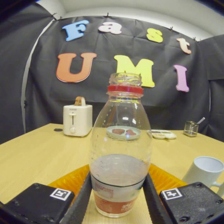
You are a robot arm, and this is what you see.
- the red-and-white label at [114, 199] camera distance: 0.09m.
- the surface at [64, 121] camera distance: 0.51m.
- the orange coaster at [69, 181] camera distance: 0.09m.
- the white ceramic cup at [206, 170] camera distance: 0.12m.
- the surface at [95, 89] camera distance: 0.82m.
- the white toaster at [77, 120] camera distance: 0.50m.
